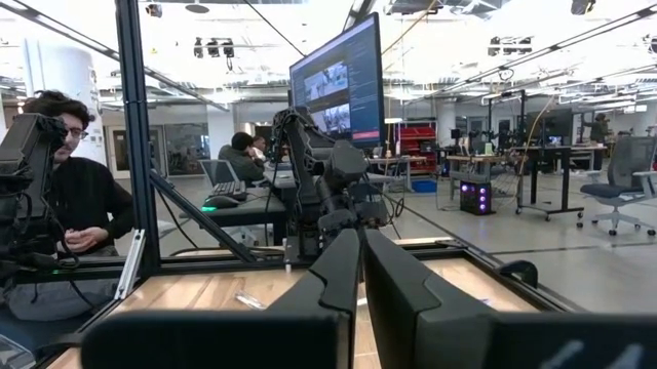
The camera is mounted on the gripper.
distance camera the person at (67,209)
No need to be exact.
The camera is separated from the person at (67,209) by 1.3m.

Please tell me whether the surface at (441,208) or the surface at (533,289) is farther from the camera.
Between the surface at (441,208) and the surface at (533,289), the one lying at greater depth is the surface at (441,208).

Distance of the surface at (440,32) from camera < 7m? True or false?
True

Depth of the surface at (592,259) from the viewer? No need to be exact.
The distance between the lens and the surface at (592,259) is 3.0m.

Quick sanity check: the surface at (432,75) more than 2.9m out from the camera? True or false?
True

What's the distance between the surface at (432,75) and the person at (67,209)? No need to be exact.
The segment joining the surface at (432,75) and the person at (67,209) has a length of 5.1m.

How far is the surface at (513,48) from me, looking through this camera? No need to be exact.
The camera sees the surface at (513,48) at a depth of 5.0m.

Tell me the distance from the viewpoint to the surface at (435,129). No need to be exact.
From the viewpoint of this photo, the surface at (435,129) is 5.7m away.

